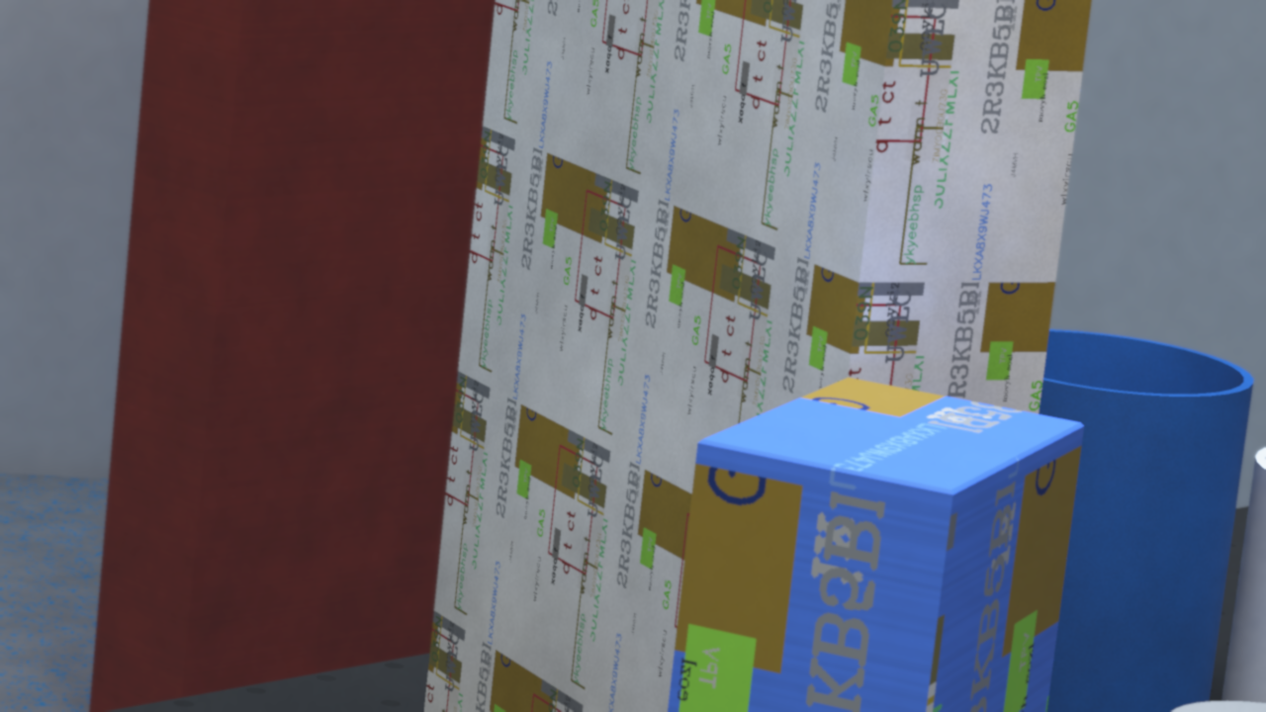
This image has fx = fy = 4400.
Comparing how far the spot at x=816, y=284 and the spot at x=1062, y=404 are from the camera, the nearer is the spot at x=816, y=284.
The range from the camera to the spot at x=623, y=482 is 116 cm.
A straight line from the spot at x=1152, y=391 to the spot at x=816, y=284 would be 36 cm long.
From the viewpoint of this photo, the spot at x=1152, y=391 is 141 cm away.
